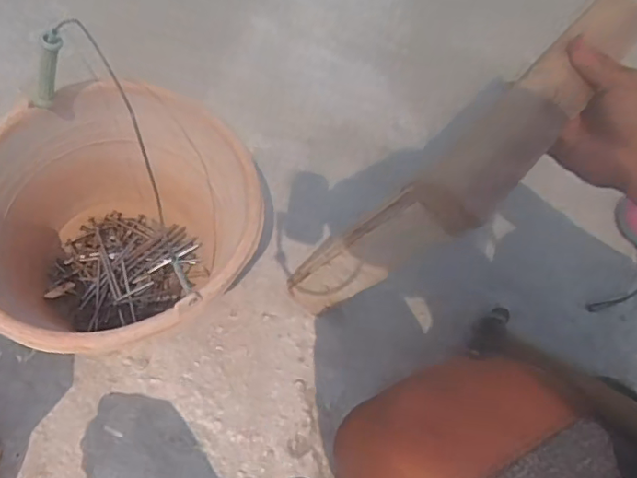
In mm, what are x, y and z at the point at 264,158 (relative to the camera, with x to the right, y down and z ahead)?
(-82, -117, 803)

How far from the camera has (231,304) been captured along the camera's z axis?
683 mm

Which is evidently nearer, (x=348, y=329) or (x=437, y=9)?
(x=348, y=329)

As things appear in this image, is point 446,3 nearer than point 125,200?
No

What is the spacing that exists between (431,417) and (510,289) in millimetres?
562

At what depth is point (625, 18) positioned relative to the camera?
58.1cm

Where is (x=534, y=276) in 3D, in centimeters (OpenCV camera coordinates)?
(28.5, 5.2, 77.5)

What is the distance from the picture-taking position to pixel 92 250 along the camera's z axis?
65.1cm

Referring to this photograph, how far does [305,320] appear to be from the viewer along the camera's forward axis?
691mm

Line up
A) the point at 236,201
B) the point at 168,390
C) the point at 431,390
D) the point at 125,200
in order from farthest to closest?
the point at 125,200
the point at 168,390
the point at 236,201
the point at 431,390

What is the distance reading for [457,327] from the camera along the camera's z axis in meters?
0.711

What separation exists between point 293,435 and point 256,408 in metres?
0.053

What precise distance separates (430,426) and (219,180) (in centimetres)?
42.5

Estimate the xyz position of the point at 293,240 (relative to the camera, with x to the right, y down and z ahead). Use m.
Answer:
(-0.038, 0.003, 0.762)

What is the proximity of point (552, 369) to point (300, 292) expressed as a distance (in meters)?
0.320

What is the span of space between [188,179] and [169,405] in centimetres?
27.1

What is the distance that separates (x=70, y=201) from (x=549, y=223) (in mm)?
655

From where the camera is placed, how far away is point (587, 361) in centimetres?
72.5

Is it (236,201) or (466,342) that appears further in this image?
(466,342)

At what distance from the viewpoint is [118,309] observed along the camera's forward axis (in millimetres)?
618

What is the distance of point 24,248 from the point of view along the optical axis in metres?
0.601

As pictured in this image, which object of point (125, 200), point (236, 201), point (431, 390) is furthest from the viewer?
point (125, 200)

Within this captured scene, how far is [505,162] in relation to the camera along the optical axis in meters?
0.444
